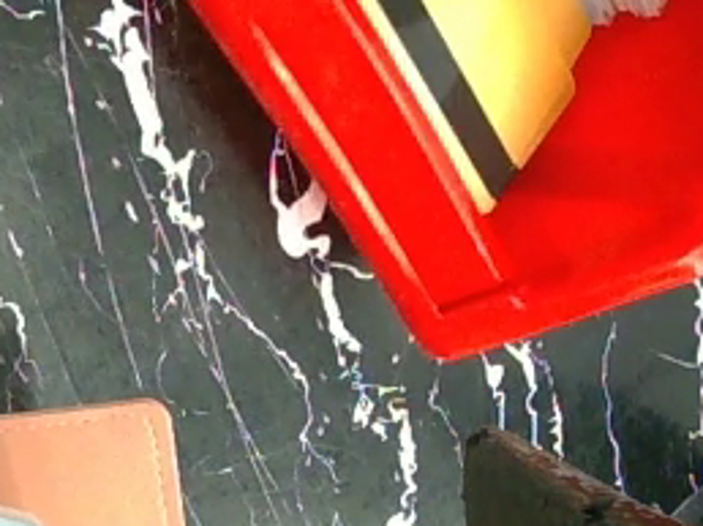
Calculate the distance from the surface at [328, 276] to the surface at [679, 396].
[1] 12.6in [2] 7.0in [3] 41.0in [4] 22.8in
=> [2] 7.0in
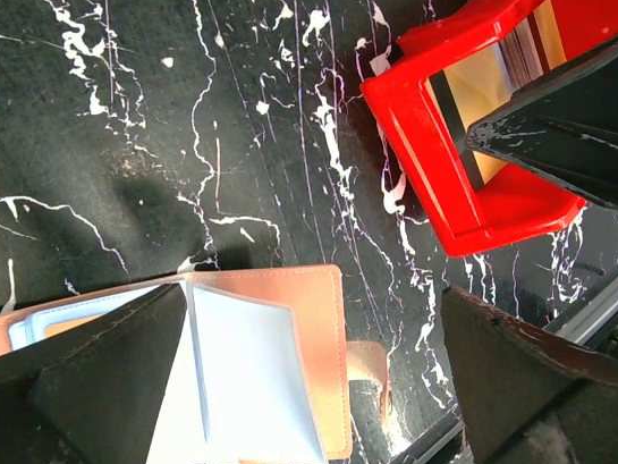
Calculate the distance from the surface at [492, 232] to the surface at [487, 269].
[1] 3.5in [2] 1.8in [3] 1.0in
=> [1] 3.5in
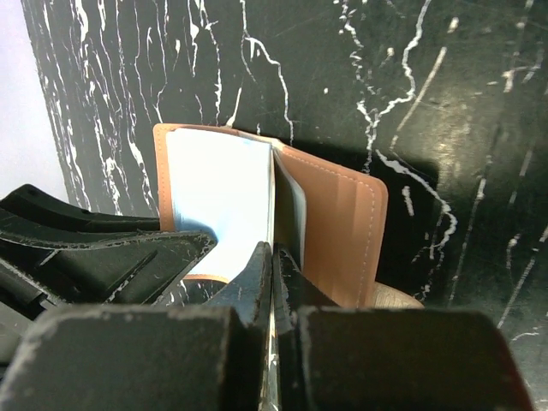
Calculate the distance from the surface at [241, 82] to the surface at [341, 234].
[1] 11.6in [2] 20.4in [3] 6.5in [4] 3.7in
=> [4] 3.7in
